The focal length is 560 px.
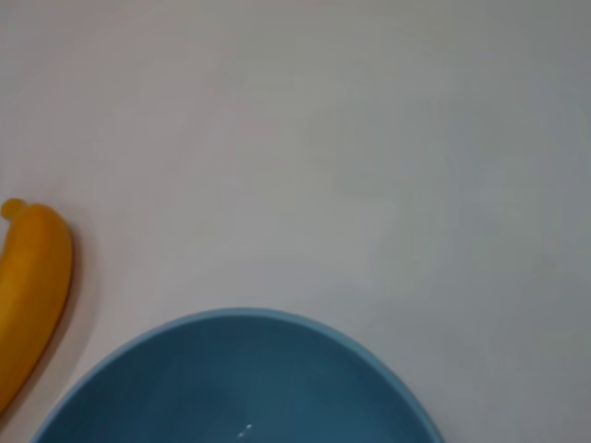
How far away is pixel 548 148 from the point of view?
27.3 cm

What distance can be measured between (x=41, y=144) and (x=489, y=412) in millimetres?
344

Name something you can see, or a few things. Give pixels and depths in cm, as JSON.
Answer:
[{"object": "bowl", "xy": [240, 389], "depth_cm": 23.5}, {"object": "table", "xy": [369, 139], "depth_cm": 31.1}, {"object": "banana", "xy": [33, 286], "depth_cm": 29.5}]

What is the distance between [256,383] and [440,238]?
109 millimetres

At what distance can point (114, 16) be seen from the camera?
1.512ft

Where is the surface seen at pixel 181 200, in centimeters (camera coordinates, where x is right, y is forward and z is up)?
(-7.2, 33.3, 1.3)

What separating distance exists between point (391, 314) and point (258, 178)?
116mm

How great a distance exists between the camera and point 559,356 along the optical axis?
225mm

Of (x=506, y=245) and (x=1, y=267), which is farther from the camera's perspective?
(x=1, y=267)

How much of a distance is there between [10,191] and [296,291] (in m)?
0.235

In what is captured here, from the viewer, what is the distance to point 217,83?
37.7 centimetres

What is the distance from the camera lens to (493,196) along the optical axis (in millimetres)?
269

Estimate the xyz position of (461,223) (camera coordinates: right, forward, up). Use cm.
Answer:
(7.6, 26.8, 0.0)

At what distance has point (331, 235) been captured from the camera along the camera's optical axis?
28.7cm

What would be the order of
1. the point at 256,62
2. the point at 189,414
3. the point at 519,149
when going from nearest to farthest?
the point at 189,414, the point at 519,149, the point at 256,62

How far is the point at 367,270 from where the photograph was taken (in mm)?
271

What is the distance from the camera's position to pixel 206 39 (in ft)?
1.331

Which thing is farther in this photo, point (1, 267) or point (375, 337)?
point (1, 267)
